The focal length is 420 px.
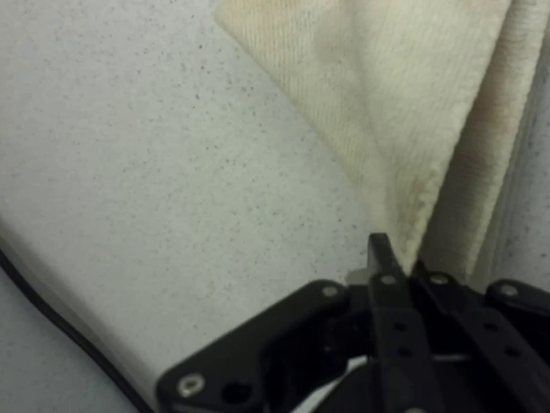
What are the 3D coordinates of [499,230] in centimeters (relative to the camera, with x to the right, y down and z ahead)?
(10.1, 1.1, 18.2)

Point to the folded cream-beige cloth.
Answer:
(411, 104)

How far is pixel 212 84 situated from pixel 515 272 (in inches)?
7.28

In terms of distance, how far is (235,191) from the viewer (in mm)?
263

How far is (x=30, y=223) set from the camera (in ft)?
1.385

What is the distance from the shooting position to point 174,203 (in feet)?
0.982

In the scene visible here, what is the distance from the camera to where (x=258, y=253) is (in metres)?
0.274

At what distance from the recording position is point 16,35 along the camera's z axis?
0.318m

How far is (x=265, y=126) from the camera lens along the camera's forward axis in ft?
0.763

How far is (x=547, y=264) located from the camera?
0.585 feet

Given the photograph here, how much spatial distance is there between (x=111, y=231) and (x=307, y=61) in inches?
9.27

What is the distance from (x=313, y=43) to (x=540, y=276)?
5.81 inches

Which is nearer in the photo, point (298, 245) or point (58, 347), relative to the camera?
point (298, 245)

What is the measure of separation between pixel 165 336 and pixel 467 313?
1.060ft

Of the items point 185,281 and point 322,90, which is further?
point 185,281

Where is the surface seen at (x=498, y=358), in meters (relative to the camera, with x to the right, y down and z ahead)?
(0.046, 0.032, 0.083)

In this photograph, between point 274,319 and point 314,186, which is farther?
point 314,186

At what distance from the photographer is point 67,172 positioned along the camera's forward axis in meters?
0.354
